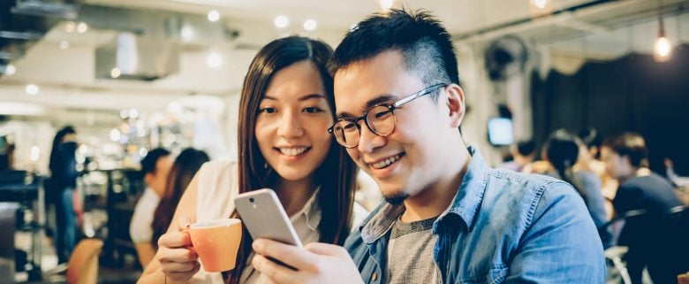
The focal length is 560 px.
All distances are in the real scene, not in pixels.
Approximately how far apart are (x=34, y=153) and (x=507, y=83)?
336 inches

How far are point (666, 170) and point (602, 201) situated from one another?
69.6 inches

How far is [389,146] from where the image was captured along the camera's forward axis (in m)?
1.14

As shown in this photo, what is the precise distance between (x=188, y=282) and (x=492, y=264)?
77cm

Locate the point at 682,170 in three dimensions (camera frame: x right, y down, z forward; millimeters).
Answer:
(4479, 375, 7379)

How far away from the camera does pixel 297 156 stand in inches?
56.7

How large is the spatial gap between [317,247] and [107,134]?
11595 millimetres

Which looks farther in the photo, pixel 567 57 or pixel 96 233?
pixel 567 57

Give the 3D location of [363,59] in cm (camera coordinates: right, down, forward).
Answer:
(4, -17, 117)

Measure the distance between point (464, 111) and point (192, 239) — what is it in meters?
0.65

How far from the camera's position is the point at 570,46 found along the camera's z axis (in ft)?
29.0

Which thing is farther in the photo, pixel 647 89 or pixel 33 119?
pixel 33 119

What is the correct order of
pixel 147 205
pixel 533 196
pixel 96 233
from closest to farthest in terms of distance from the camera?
pixel 533 196, pixel 147 205, pixel 96 233

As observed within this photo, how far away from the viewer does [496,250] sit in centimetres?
105

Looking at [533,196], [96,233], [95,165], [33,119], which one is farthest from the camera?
[33,119]

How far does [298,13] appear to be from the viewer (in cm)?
692

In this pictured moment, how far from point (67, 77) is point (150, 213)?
21.0 ft

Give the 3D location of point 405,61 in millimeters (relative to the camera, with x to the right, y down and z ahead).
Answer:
(130, -170, 1175)

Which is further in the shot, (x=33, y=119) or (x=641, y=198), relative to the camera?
(x=33, y=119)

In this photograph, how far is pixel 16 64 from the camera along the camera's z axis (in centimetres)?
850

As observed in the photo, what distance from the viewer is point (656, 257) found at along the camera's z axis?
136 inches

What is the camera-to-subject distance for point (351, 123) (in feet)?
3.86

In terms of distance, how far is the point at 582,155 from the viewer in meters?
5.96
